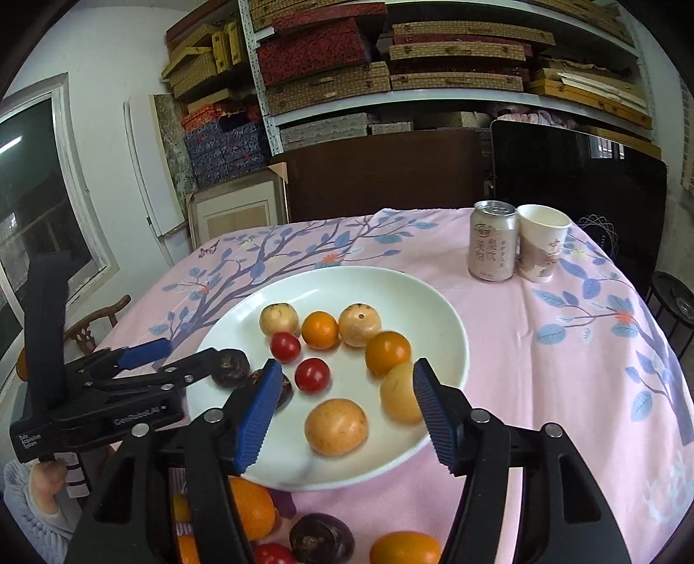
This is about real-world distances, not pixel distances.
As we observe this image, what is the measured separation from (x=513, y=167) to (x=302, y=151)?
33.37 inches

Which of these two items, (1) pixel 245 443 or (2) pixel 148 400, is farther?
(2) pixel 148 400

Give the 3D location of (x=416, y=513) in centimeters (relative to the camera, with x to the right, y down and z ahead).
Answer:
(4.4, 14.2, 12.7)

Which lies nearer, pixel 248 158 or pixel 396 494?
pixel 396 494

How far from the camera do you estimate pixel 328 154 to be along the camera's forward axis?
997 millimetres

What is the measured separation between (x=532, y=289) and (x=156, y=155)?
1.633 meters

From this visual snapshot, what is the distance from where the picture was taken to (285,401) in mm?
213

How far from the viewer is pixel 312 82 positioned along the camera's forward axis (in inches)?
31.79

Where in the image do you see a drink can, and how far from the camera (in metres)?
[492, 247], 0.276 metres

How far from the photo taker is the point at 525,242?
0.265 metres

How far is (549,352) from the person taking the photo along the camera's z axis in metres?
0.193

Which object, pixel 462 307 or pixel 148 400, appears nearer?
pixel 148 400

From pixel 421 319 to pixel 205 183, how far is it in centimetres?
153.7

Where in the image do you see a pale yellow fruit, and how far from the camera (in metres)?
(401, 395), 0.174 metres

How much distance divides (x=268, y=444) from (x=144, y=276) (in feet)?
4.454

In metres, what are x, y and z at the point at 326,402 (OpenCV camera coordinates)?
(-0.015, 0.074, 0.175)

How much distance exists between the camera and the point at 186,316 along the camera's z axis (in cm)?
36.5

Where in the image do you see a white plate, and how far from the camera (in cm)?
(434, 304), 24.9 cm

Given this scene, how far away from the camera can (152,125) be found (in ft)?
2.968

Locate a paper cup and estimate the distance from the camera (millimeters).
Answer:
(540, 247), 250 millimeters

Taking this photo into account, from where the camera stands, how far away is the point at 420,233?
0.428 meters
